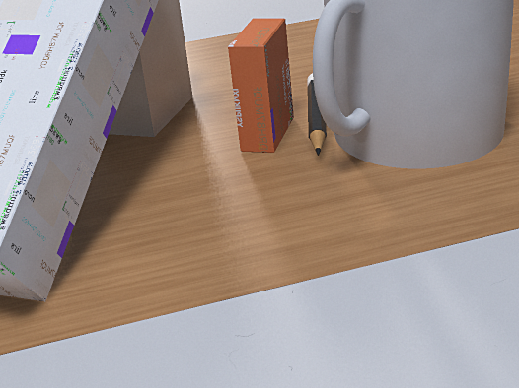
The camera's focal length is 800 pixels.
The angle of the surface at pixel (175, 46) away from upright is 0 deg.
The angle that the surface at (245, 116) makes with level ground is 90 deg.
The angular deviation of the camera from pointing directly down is 60 deg.
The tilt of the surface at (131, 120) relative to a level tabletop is 90 deg.
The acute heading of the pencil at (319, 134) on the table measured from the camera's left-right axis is 87 deg.
